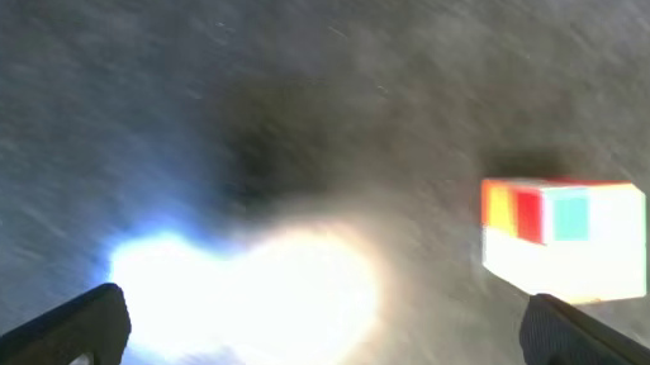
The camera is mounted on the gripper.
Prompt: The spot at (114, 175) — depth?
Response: 0.198 m

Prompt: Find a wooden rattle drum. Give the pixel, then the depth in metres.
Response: No wooden rattle drum in this image

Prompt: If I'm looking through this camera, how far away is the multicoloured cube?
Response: 0.182 m

